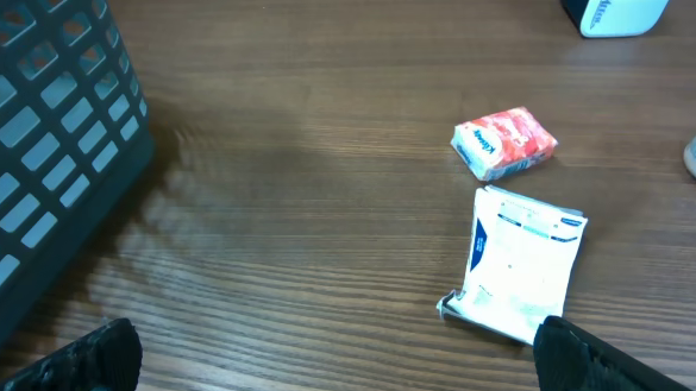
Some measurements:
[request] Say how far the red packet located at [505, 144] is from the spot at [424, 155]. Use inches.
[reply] 2.8
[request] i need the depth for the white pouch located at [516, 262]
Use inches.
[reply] 10.8
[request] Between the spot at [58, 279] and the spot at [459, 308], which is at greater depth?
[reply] spot at [58, 279]
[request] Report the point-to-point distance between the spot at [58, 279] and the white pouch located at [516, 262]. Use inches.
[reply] 13.7
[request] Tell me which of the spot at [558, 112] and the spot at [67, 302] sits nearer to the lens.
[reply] spot at [67, 302]
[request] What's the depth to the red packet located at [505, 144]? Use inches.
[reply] 12.9
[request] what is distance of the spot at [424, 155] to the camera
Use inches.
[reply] 14.3
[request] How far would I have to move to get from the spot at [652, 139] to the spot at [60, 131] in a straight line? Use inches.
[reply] 19.5
